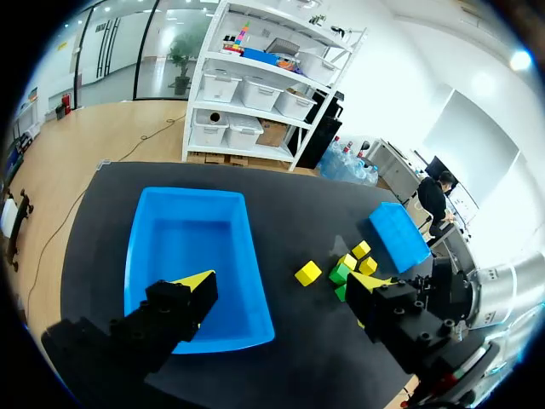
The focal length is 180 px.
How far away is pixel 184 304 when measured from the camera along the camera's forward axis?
6.6 centimetres

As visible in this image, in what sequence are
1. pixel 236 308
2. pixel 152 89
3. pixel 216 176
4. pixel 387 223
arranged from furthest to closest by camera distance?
pixel 152 89 > pixel 387 223 > pixel 216 176 > pixel 236 308

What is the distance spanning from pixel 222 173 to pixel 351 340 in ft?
1.502

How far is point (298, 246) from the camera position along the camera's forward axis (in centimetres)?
35.9

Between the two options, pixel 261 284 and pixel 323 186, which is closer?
pixel 261 284

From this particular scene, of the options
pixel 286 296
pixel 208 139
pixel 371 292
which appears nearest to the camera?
pixel 371 292

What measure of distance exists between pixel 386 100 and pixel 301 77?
5.105ft

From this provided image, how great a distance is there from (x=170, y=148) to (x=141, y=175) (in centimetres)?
139.4

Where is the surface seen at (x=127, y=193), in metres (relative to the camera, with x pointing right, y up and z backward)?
(-0.305, 0.029, -0.258)

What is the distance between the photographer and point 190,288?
76 mm

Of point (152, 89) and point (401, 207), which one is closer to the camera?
point (401, 207)

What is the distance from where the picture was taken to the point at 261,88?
3.744ft

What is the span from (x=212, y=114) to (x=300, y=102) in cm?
72.8

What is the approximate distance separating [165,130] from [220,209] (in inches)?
73.07

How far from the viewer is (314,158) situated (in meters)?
1.977

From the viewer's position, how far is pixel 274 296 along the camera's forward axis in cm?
26.9

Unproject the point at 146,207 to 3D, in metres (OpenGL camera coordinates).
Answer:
(-0.207, 0.002, -0.219)

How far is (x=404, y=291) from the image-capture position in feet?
0.206

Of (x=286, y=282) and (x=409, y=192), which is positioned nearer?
(x=286, y=282)

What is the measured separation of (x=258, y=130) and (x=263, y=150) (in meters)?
0.269

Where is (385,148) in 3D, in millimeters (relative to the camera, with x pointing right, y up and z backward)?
(1716, 982, -2470)

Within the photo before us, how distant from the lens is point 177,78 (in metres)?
1.784

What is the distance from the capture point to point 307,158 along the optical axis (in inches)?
76.18
